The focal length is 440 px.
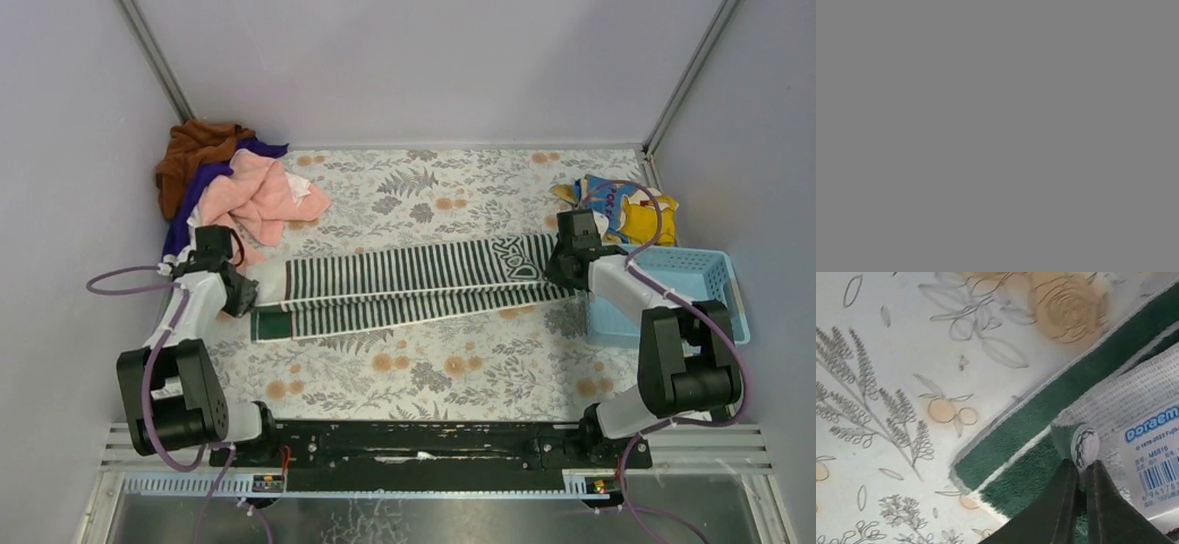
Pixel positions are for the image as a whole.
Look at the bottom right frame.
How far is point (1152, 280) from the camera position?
16.4 cm

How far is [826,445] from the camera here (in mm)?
198

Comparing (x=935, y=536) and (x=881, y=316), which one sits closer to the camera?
(x=881, y=316)

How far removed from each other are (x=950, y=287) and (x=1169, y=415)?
0.09m

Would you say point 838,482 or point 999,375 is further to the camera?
point 838,482

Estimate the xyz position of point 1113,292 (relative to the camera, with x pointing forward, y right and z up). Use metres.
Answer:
(0.166, 0.046, 0.046)

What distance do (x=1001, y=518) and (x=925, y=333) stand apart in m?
0.10

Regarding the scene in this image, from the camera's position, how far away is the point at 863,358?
0.18 m

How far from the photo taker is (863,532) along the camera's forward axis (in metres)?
0.22

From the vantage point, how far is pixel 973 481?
0.673 ft

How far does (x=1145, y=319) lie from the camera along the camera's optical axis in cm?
16.9

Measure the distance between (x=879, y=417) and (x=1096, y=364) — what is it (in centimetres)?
9.2

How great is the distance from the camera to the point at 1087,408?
0.531 ft

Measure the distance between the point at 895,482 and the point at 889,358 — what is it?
0.191 feet

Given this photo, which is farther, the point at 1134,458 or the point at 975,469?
the point at 975,469

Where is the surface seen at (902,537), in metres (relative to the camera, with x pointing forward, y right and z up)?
(0.220, -0.044, -0.062)

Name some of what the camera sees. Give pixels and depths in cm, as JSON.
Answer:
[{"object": "label", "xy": [1178, 454], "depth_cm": 14.6}]

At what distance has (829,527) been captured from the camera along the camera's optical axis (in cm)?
21.7
